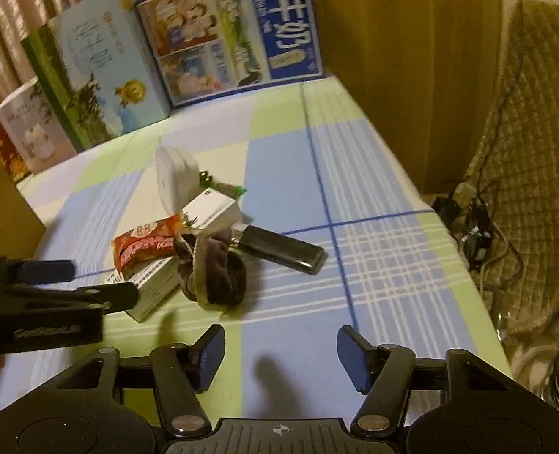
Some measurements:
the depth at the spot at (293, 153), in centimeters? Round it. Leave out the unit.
35
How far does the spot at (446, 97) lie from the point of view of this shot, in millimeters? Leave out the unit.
659
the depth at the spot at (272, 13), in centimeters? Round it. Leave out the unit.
43
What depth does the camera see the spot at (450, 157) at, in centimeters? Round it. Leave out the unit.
78
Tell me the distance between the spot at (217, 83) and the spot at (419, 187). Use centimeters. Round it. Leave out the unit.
62
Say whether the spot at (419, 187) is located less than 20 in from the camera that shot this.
No
